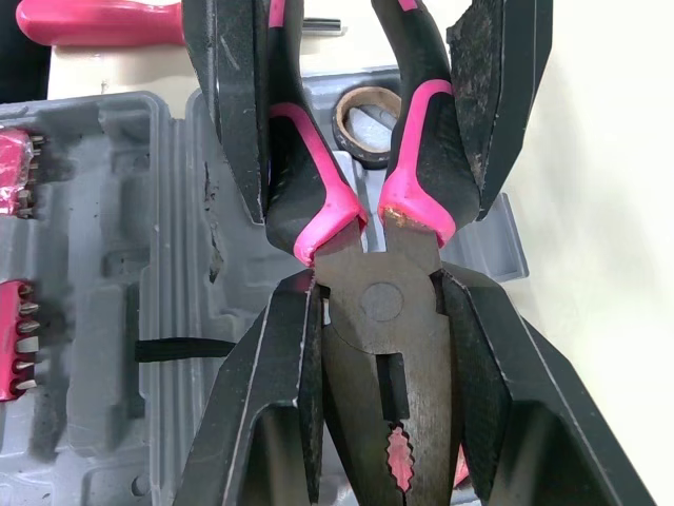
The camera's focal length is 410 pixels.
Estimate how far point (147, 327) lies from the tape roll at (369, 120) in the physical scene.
139 millimetres.
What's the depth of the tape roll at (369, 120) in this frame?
206 millimetres.
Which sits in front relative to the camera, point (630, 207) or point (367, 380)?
Point (367, 380).
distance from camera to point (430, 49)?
100 millimetres.
